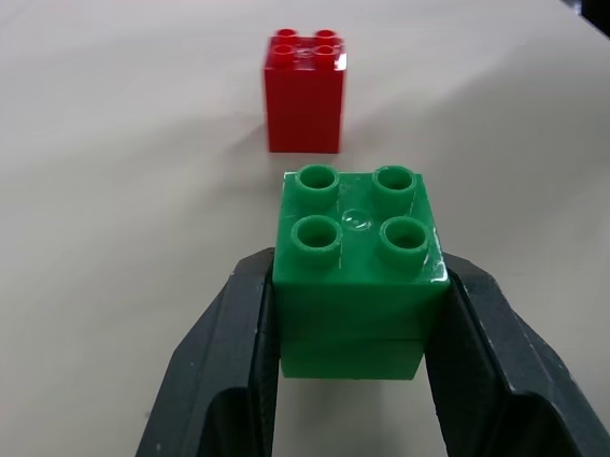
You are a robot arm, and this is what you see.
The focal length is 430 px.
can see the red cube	yes
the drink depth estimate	not visible
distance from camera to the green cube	7.9 cm
